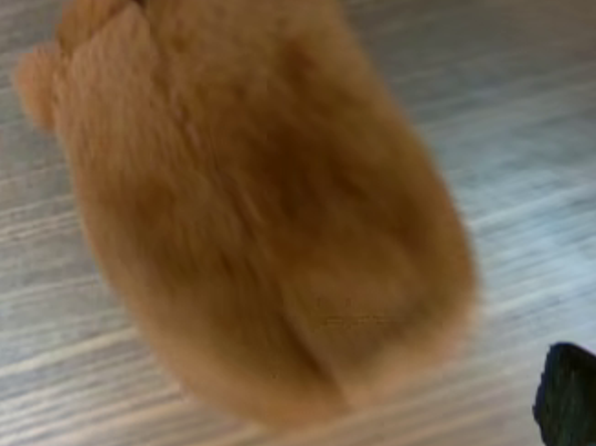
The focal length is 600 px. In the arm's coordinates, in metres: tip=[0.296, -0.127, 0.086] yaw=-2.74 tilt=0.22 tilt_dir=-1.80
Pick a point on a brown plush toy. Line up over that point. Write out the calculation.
Brown plush toy: pixel (273, 227)
Spot straight below the gripper: (255, 340)
Gap right in the picture ≈ 0.003 m
Gap up in the picture ≈ 0.019 m
Picture right, in the arm's axes = (cos(yaw), sin(yaw)) = (cos(-2.74), sin(-2.74)) = (-0.920, -0.391)
Picture up, in the arm's axes = (-sin(yaw), cos(yaw)) = (0.391, -0.920)
Move = gap right · picture right + gap up · picture up = 0.003 · (-0.920, -0.391) + 0.019 · (0.391, -0.920) = (0.005, -0.019) m
New position = tip + move = (0.296, -0.127) + (0.005, -0.019) = (0.301, -0.146) m
Length of the move = √(0.005² + (-0.019)²) = 0.01965 m
Lined up before moving (within 0.02 m)? 0.01965 < 0.02, so yes
